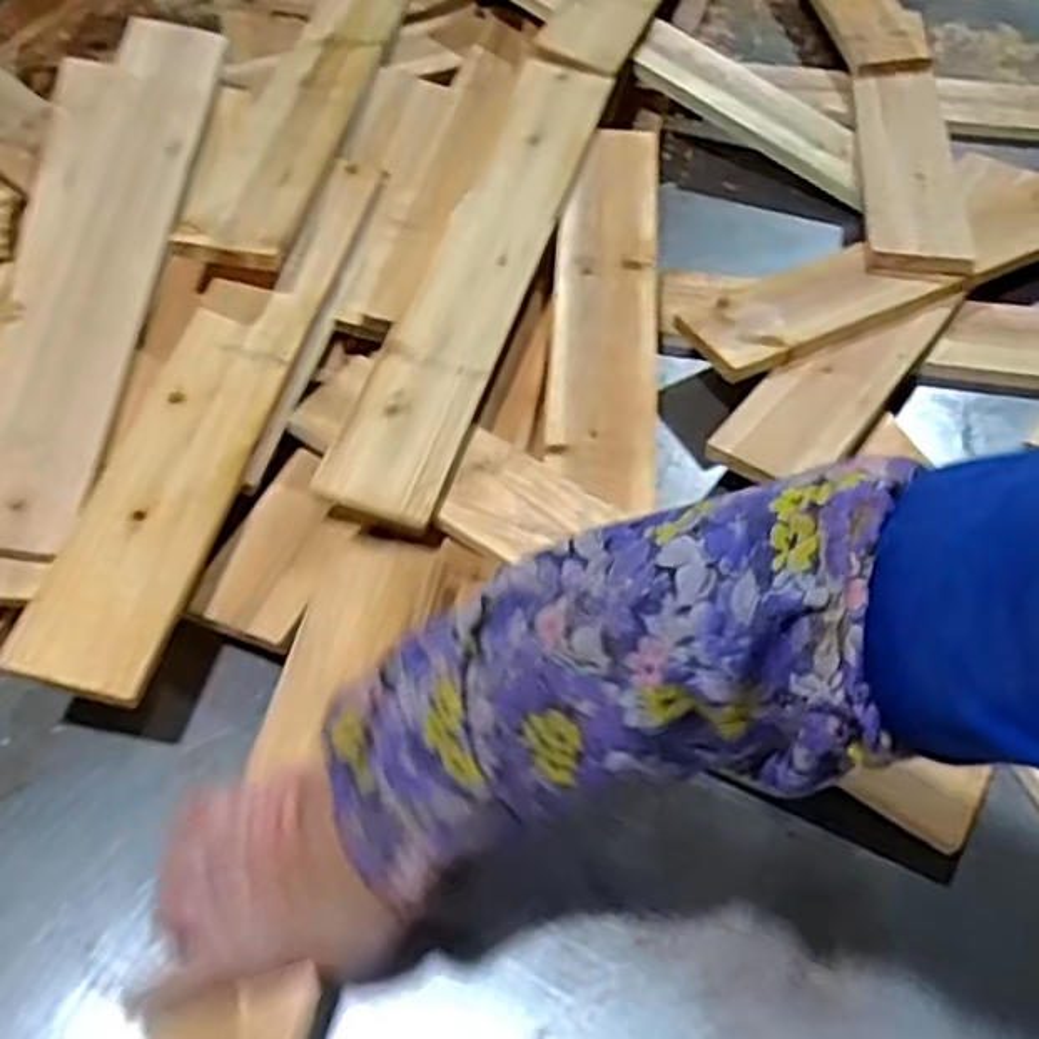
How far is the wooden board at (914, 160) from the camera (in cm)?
85.9
